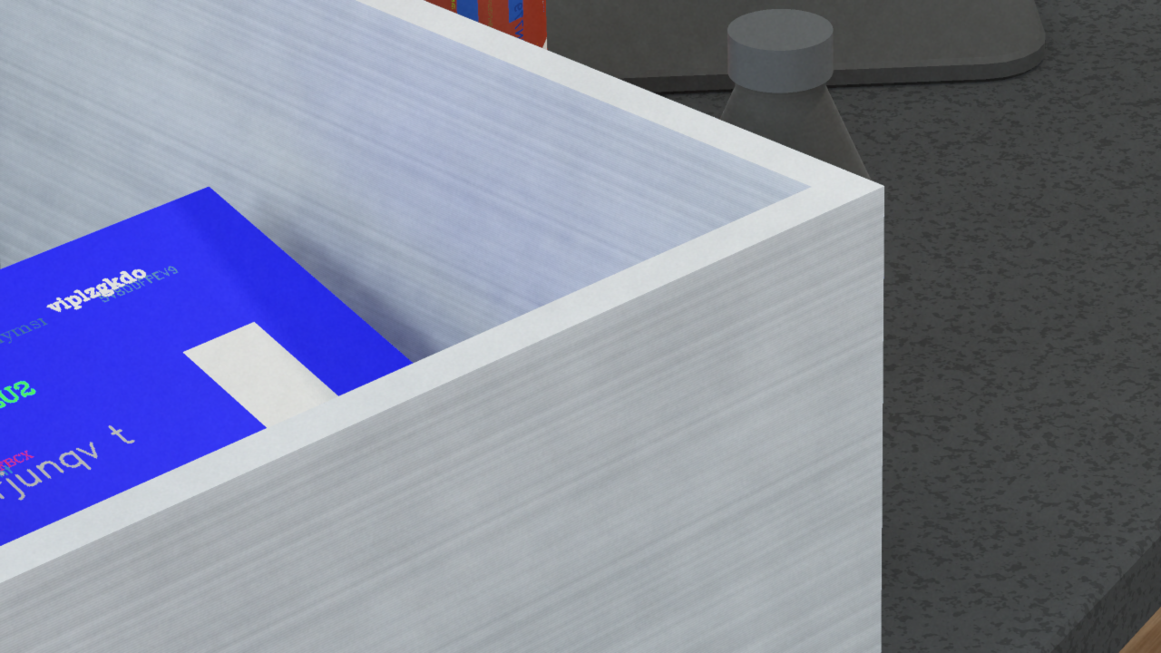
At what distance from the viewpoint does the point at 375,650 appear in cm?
114.2

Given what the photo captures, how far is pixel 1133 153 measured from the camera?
1641mm

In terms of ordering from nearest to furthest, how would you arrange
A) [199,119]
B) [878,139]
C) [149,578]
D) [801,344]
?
[149,578] < [801,344] < [199,119] < [878,139]

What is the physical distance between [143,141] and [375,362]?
15.9 cm

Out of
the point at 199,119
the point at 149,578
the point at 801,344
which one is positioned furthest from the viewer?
the point at 199,119

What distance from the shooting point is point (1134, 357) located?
1.50 metres

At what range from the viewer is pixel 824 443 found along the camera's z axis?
4.071 ft

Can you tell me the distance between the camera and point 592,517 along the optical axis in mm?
1184

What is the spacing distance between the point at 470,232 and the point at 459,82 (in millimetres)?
47

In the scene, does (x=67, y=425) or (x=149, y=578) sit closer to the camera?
(x=149, y=578)

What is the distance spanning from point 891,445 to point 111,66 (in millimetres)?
271

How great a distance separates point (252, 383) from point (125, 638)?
23.9 cm

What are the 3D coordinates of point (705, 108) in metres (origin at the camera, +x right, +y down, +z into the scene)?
(0.045, -0.079, 1.684)

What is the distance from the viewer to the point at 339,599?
1.13m

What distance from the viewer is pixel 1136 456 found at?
4.730ft

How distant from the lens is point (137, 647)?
108.4 centimetres

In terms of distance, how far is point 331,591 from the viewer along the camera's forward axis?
112.4 cm

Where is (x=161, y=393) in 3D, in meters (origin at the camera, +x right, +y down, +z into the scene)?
(-0.118, 0.019, 1.302)

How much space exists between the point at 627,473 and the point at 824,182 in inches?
3.93

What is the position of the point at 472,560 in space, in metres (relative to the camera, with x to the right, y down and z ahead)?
(-0.027, 0.058, 1.156)

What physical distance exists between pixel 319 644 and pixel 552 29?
2.068 feet

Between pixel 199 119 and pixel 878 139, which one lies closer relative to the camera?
pixel 199 119
